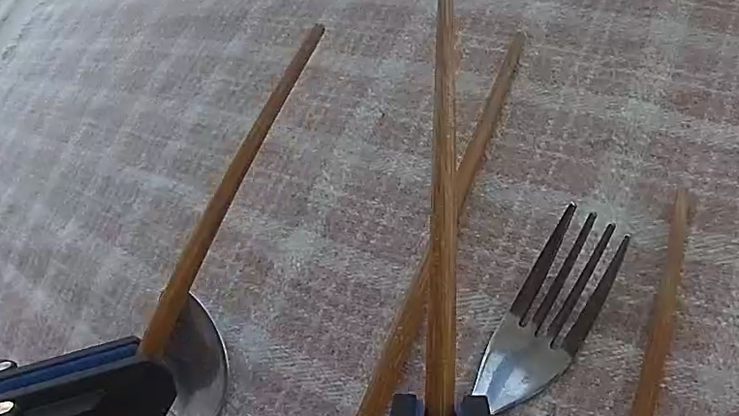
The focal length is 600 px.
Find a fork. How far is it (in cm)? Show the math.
Pixel: (528, 357)
Edges: (515, 297), (585, 337)
Span in pixels = √((585 − 515)² + (337 − 297)²) = 81 px
Actual span ≈ 2.4 cm
Depth = focal length × actual span / span in pixels = 600 × 2.4 / 81 = 17.8 cm
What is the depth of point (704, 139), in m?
0.171
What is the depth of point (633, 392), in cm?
15.2
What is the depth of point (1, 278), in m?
0.283
